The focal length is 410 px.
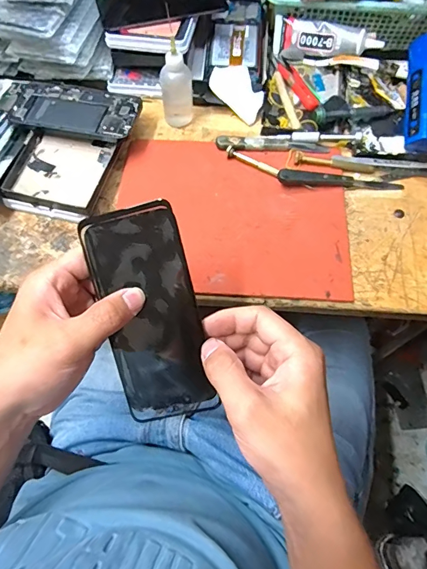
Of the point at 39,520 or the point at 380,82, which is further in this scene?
the point at 380,82

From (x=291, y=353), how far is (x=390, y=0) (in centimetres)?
47.0

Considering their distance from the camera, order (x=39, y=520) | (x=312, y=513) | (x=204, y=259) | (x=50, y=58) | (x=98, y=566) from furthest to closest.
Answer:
(x=50, y=58) → (x=204, y=259) → (x=39, y=520) → (x=98, y=566) → (x=312, y=513)

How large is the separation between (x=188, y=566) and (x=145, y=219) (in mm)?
254

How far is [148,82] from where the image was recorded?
53.1cm

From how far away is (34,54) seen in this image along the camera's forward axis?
1.596 ft

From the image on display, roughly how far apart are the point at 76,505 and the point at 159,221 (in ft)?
0.779

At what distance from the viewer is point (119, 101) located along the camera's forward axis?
0.484 metres

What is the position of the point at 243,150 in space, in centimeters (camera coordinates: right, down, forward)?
(3.5, -15.9, 48.7)

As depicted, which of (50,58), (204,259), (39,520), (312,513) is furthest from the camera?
(50,58)

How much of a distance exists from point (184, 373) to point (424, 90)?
16.13 inches

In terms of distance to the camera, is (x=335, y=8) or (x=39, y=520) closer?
(x=39, y=520)

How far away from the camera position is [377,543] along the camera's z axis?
776mm

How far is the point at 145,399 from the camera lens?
0.311 meters

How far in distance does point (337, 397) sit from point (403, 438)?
461 millimetres

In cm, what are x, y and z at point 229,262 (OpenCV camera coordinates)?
(1.7, -2.3, 43.0)

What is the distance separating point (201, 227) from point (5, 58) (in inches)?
13.09

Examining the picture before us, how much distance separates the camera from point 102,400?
528 millimetres

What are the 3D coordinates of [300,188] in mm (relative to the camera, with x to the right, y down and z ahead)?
(98, -109, 465)

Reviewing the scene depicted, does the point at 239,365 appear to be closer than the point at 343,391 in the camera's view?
Yes

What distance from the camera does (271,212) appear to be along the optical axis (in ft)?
1.485

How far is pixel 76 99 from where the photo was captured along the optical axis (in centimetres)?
48.5

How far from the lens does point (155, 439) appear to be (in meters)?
0.465
